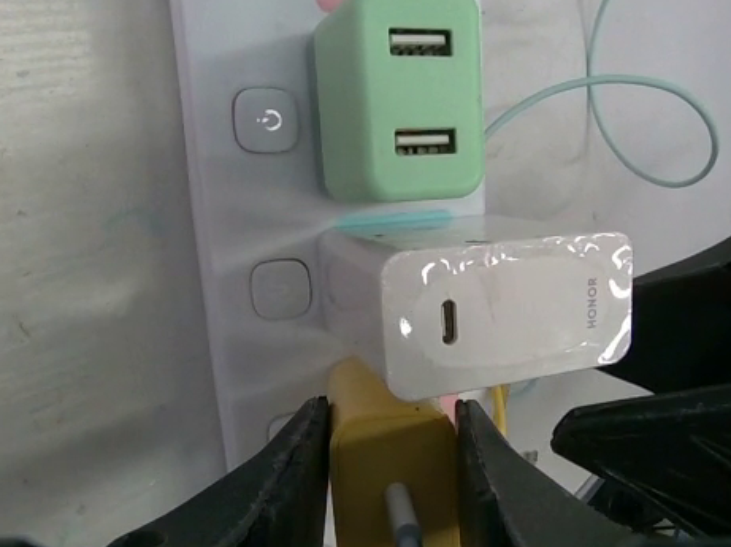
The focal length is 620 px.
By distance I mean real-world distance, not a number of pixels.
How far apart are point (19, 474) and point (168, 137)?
0.300ft

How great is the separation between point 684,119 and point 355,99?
15.32 inches

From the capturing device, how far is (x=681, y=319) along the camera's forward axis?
220 mm

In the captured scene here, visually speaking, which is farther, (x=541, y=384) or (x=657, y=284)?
(x=541, y=384)

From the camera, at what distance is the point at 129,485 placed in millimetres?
171

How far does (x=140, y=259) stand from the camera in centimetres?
17.0

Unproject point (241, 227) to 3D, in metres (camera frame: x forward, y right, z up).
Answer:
(0.167, -0.032, 0.012)

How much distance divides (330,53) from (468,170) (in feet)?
0.136

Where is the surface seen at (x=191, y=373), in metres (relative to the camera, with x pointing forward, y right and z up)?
(0.181, -0.049, -0.029)

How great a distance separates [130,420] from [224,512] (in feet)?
0.321

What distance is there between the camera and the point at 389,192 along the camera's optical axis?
0.121 metres

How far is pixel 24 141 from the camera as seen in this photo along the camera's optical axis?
15.0cm

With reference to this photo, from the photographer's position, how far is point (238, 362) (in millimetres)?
173

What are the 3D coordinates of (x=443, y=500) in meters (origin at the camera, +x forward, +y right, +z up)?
(0.129, 0.017, -0.049)

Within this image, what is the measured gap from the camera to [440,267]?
0.111 m

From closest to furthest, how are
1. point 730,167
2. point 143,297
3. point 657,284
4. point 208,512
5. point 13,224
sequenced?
point 208,512 < point 13,224 < point 143,297 < point 657,284 < point 730,167

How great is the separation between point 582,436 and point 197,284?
11.6 cm

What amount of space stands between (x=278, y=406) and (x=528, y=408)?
0.576 ft

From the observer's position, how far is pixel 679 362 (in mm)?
227

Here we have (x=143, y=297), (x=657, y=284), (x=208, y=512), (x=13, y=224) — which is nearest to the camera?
(x=208, y=512)

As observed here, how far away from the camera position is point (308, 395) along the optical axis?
0.587ft

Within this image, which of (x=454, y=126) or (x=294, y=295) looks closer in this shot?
(x=454, y=126)

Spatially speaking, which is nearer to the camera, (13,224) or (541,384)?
(13,224)
